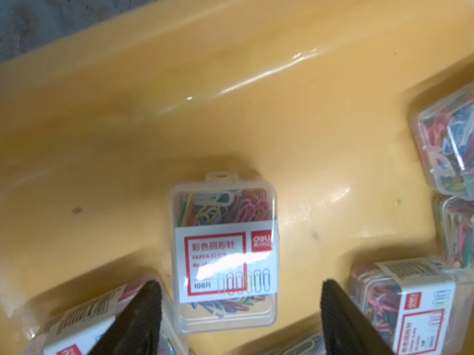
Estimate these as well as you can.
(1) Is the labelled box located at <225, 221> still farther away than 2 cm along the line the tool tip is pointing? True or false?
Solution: true
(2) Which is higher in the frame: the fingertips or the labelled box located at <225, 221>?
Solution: the labelled box located at <225, 221>
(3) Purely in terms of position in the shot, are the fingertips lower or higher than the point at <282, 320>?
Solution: higher
